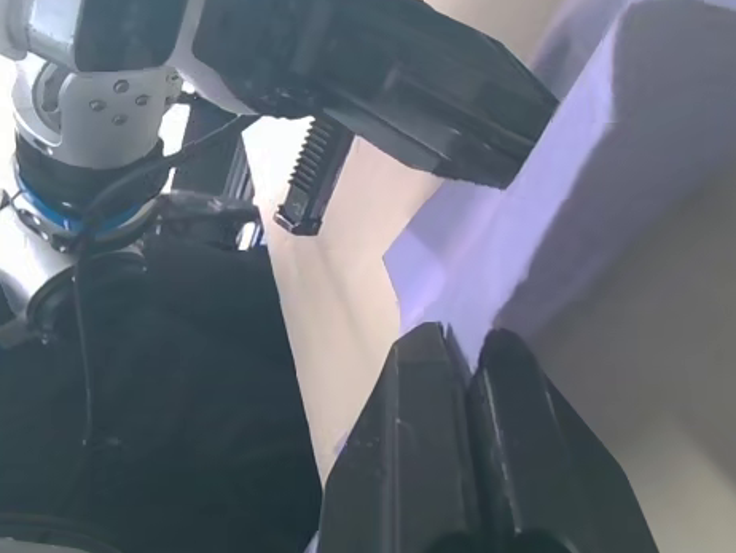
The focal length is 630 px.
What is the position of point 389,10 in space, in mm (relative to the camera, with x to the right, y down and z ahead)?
(5, -59, 138)

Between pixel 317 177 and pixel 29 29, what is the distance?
93mm

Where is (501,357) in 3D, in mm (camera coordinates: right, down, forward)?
(17, 10, 77)

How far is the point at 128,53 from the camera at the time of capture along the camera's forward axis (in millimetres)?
129

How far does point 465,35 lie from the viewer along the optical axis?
131 mm

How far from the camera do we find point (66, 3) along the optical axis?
0.12 m

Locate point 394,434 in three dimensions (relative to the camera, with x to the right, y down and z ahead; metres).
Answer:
(0.003, 0.017, 0.067)

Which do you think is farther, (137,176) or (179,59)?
(137,176)

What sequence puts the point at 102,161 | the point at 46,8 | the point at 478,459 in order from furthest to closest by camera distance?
the point at 102,161 > the point at 46,8 > the point at 478,459

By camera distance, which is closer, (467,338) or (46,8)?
(467,338)

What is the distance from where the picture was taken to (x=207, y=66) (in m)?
0.15

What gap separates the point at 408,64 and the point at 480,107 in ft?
0.06

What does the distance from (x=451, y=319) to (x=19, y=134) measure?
0.769 ft

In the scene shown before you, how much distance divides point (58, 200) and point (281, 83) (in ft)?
0.56

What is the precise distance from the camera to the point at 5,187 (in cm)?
28.7

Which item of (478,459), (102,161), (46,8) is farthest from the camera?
(102,161)

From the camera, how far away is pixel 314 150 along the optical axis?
0.19 metres

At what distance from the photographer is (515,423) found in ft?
0.22

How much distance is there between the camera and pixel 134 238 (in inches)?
12.66

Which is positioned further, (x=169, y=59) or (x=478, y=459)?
(x=169, y=59)

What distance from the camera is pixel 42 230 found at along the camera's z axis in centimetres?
29.3

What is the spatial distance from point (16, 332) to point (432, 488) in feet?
1.00

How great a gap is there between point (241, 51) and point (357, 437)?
10.5 centimetres
